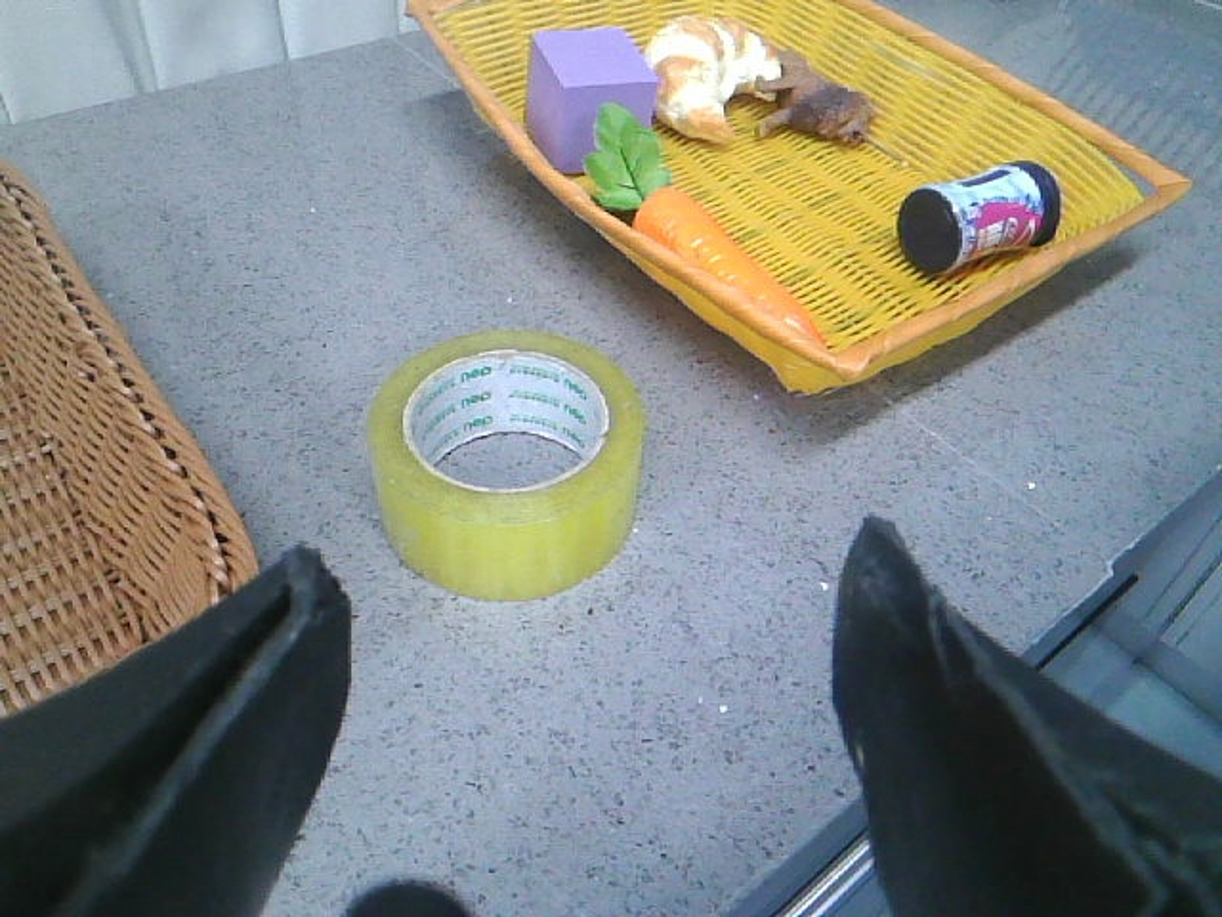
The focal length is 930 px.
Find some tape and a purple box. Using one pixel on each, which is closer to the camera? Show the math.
Tape: pixel (485, 543), depth ≈ 34.5 cm
Purple box: pixel (583, 67), depth ≈ 53.8 cm
Compare the depths: 34.5 < 53.8
Answer: tape
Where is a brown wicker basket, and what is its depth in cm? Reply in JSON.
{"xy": [125, 539], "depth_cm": 34.5}
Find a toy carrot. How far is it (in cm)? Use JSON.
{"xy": [625, 167], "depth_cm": 52.4}
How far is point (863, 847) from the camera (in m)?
0.32
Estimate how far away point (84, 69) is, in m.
0.62
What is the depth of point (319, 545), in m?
0.38
